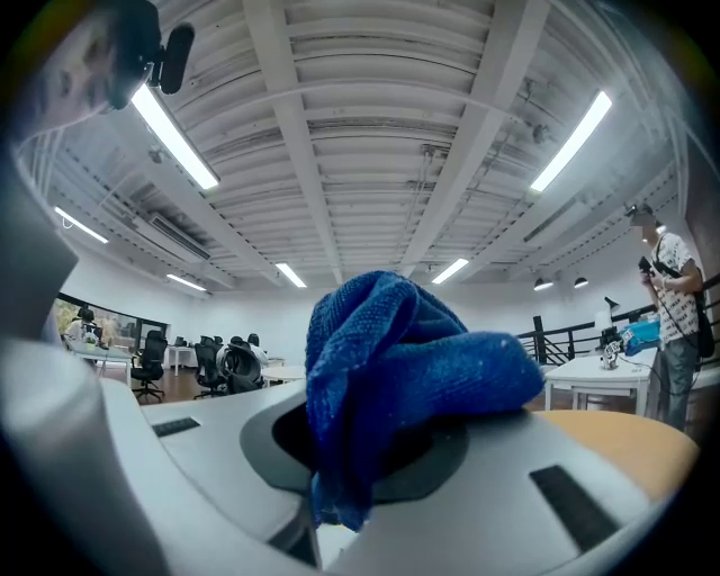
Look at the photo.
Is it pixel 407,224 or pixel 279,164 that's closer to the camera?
Pixel 279,164
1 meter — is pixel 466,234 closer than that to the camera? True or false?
False
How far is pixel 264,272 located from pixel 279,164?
2.61 meters
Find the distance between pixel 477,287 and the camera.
3.90 meters
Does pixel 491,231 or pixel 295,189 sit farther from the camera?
Pixel 491,231
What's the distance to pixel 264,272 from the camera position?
3.56 meters
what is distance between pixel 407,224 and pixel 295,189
1.74 meters
